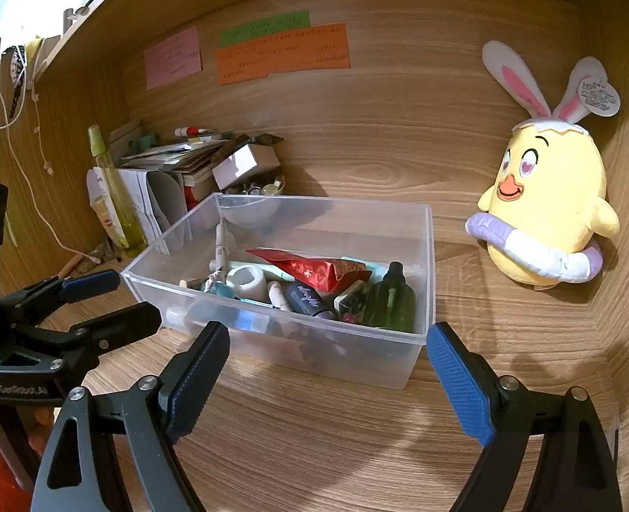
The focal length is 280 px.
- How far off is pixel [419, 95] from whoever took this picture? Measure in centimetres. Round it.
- 29 cm.
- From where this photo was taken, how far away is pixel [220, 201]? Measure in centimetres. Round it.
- 33 cm.
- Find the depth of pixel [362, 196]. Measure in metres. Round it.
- 0.40 m.
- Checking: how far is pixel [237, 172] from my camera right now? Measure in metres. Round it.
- 0.35 m.
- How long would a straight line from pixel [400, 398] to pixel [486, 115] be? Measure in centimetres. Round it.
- 33 cm.
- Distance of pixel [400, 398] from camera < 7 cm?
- No.
